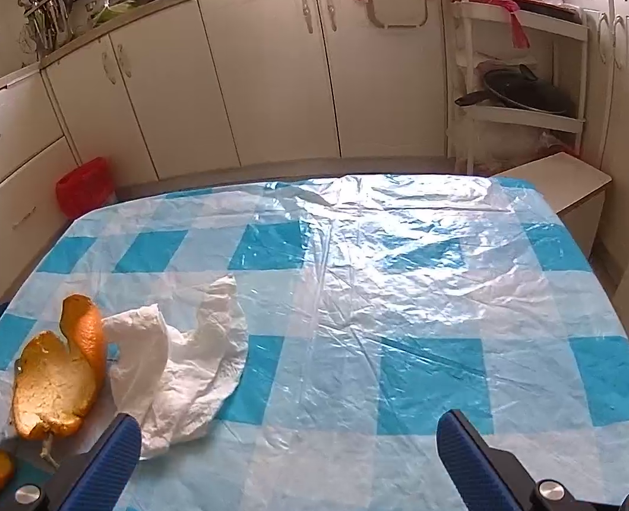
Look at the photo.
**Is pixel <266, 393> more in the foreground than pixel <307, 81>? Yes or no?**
yes

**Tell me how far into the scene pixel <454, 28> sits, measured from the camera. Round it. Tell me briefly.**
The range from the camera to pixel <454, 28> is 0.90m.

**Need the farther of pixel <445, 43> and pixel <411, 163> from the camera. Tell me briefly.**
From the camera's viewpoint, the farther of pixel <445, 43> and pixel <411, 163> is pixel <411, 163>.

